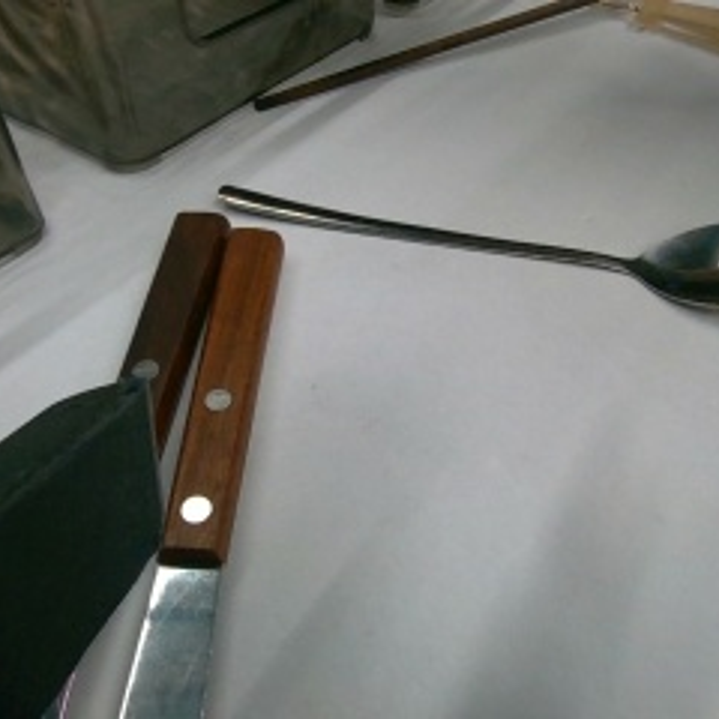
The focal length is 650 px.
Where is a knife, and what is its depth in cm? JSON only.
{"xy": [166, 684], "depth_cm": 11.6}
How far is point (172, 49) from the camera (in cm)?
20.4
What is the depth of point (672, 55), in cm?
32.0
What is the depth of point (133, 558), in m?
0.079
